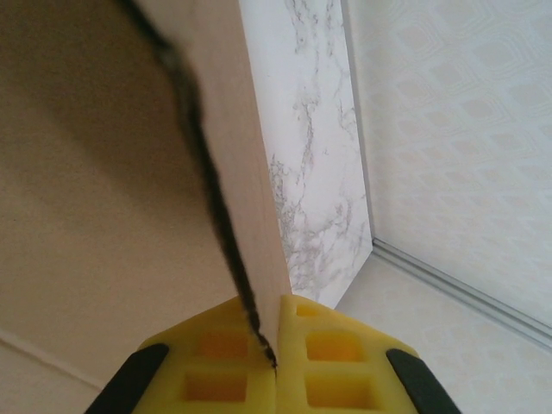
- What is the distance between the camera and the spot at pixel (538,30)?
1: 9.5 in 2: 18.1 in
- 1
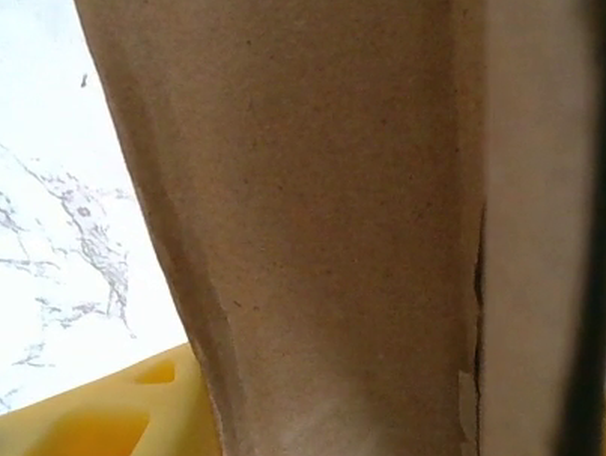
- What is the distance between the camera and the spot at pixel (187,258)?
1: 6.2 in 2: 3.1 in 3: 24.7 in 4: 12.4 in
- 2
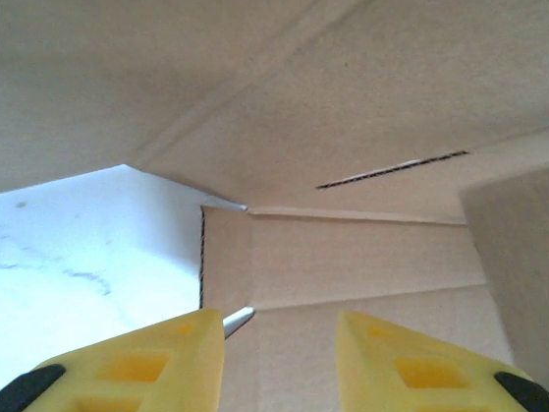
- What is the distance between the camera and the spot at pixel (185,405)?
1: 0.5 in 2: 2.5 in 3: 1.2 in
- 2
